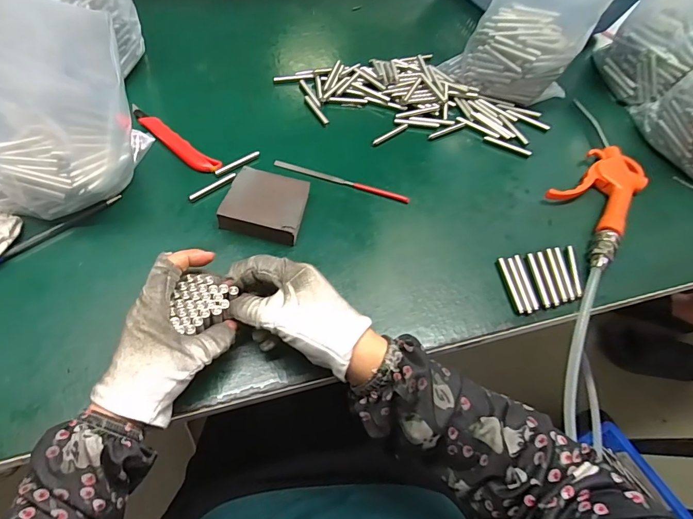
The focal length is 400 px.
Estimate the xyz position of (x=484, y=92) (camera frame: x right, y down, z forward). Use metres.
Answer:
(0.194, -0.240, 0.581)

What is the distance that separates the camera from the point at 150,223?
40.7 centimetres

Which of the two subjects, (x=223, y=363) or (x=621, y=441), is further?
(x=621, y=441)

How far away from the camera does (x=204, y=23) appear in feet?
1.919

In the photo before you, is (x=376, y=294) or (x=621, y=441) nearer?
(x=376, y=294)

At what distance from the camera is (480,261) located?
1.441 ft

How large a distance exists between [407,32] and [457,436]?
63.0 centimetres

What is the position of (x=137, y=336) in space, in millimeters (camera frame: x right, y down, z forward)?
(-151, 55, 282)

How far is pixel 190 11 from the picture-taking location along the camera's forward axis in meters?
0.611

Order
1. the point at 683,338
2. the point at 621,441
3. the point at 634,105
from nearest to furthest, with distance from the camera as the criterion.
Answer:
the point at 634,105
the point at 621,441
the point at 683,338

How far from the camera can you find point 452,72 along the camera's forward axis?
601 mm

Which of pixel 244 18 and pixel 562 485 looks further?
pixel 244 18

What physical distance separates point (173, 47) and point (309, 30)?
0.705ft

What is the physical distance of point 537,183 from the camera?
51.3 cm

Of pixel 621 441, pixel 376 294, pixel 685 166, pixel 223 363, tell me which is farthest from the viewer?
pixel 621 441

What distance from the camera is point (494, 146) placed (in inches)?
21.19

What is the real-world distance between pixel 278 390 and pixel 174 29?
1.815 ft

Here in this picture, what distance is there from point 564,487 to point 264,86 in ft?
1.733

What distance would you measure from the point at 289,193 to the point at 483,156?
264 mm

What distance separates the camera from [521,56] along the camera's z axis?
521 millimetres

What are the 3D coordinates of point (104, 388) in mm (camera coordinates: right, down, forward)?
(-168, 88, 273)

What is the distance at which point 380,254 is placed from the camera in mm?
428

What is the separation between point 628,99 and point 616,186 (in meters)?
0.215
